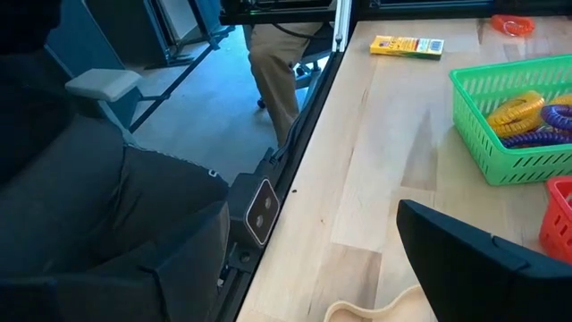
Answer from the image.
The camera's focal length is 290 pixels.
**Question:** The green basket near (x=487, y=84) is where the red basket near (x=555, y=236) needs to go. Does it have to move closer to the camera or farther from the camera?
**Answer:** farther

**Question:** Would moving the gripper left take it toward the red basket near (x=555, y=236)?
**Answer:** no

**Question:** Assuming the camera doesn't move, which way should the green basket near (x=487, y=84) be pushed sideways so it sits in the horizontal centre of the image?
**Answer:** left

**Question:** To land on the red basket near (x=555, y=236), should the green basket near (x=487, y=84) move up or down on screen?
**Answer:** down

